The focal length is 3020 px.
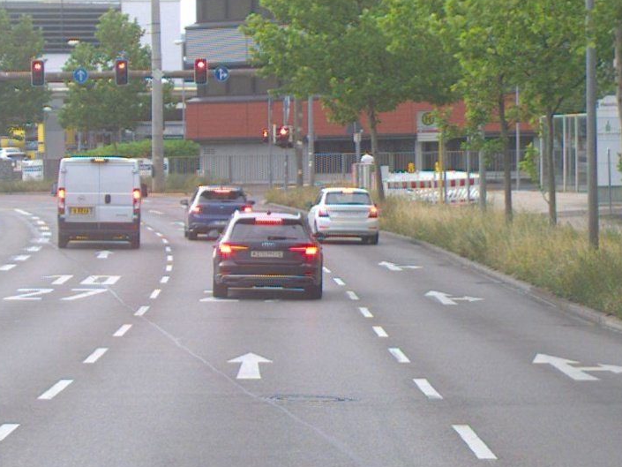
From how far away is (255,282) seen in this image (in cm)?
4835

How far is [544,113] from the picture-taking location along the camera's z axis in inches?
3002

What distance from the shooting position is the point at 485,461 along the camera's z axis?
1905cm

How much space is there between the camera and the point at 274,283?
4857 cm
